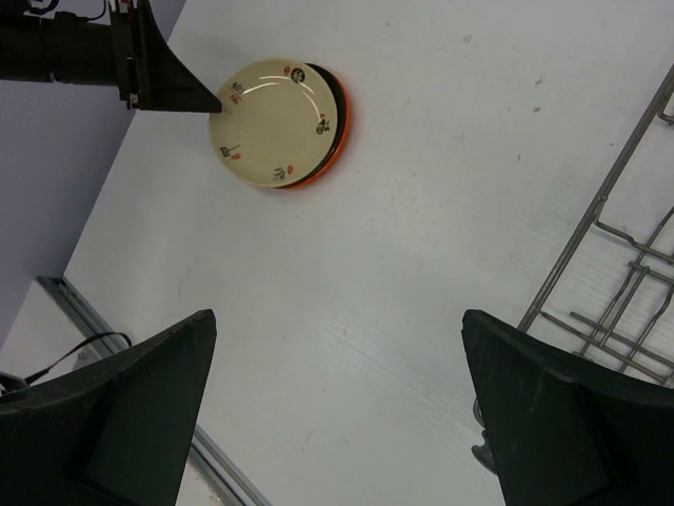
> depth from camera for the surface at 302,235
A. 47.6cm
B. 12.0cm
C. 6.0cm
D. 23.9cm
A
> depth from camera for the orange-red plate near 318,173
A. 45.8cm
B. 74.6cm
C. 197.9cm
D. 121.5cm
A
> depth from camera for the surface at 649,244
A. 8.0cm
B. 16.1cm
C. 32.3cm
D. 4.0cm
C
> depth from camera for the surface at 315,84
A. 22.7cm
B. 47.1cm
B
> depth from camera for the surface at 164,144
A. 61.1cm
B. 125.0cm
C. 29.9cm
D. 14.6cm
A
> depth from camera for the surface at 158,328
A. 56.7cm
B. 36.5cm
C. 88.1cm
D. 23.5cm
A
